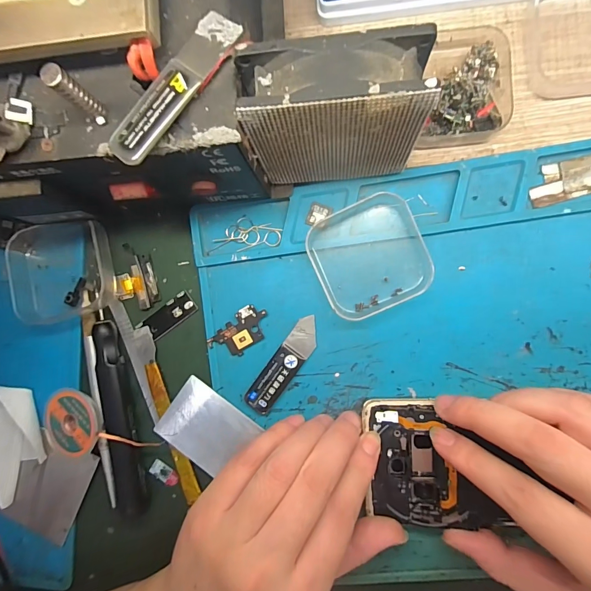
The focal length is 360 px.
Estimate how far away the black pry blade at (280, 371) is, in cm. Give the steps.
Opposite edges: (314, 316), (249, 406)
Physical span ~ 7.0 cm
Span in pixels = sqrt((314 - 249)**2 + (406 - 316)**2) = 111 px
Distance from the camera = focal length * physical span / span in pixels = 360 * 7.0 / 111 = 22.7 cm
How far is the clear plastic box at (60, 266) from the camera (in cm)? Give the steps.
Opposite edges: (7, 272), (114, 273)
Physical span ~ 7.0 cm
Span in pixels = sqrt((114 - 7)**2 + (273 - 272)**2) = 107 px
Distance from the camera = focal length * physical span / span in pixels = 360 * 7.0 / 107 = 23.6 cm
